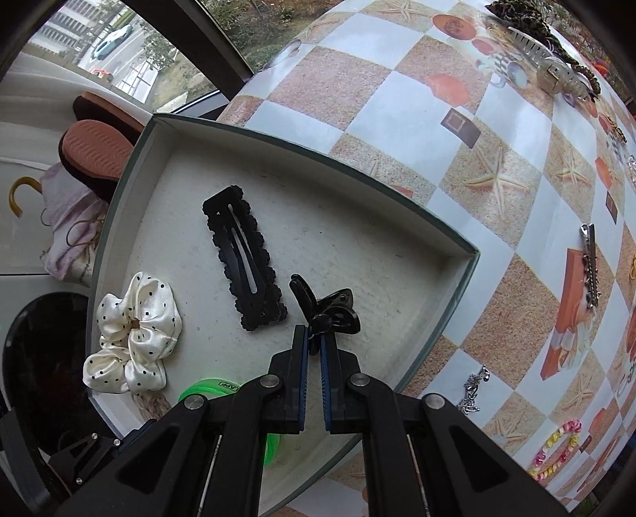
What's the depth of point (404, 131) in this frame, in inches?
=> 4.8 in
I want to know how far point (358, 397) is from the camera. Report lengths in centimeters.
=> 7.1 cm
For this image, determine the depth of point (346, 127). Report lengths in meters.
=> 0.128 m
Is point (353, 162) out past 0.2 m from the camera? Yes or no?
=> no
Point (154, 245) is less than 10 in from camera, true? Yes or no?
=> yes
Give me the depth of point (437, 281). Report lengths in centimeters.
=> 11.6 cm
